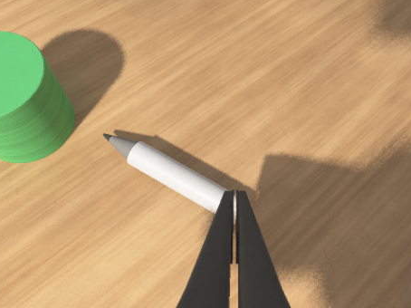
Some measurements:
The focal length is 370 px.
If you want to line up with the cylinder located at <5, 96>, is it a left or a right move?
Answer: left
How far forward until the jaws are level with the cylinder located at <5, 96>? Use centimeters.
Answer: around 1.9cm
